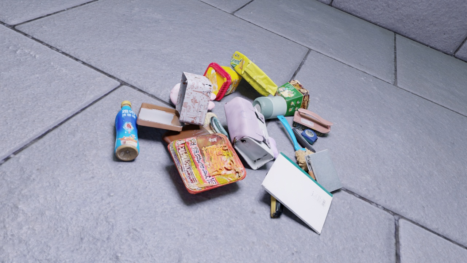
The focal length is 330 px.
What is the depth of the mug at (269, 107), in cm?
124.6
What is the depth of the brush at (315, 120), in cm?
125.1
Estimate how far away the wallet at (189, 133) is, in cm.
99.1
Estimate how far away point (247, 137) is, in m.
1.00
